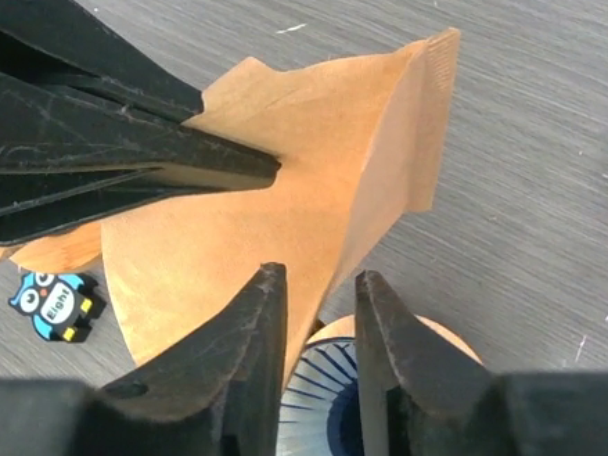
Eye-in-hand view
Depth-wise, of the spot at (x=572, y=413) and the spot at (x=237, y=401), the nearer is the spot at (x=572, y=413).
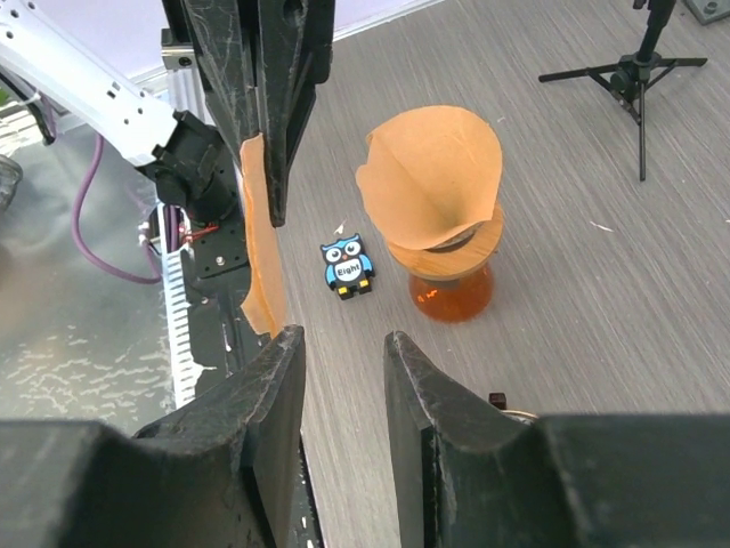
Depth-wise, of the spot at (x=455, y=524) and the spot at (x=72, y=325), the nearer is the spot at (x=455, y=524).
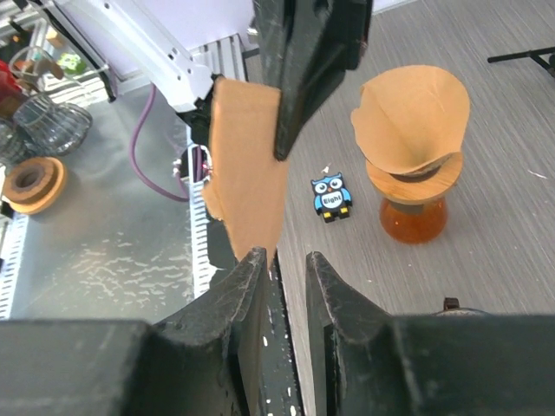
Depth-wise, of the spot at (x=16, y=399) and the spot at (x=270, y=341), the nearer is the spot at (x=16, y=399).
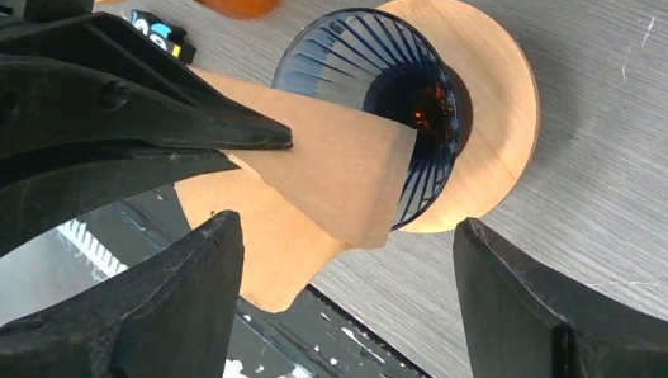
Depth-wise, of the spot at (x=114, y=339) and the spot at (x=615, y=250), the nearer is the spot at (x=114, y=339).
